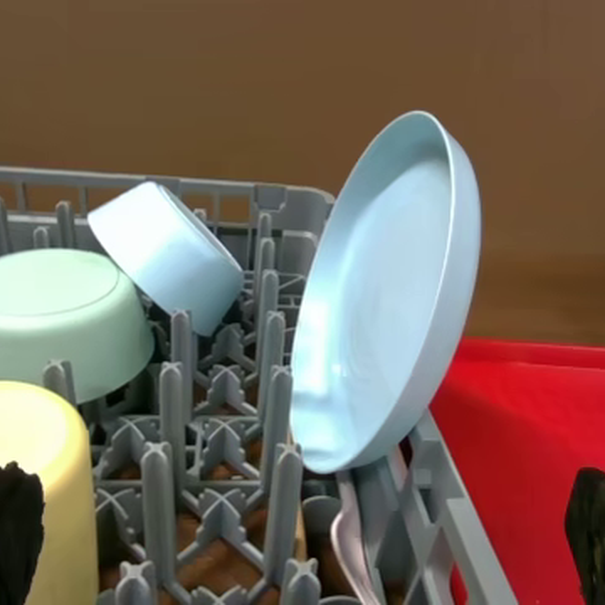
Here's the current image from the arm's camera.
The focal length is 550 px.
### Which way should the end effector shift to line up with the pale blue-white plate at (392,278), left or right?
Right

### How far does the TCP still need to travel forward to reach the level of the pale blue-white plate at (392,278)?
About 20.5 centimeters

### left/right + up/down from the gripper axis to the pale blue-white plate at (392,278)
4.8 centimeters right and 4.7 centimeters down

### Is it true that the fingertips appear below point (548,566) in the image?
No

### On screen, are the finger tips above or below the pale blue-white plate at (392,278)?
Below

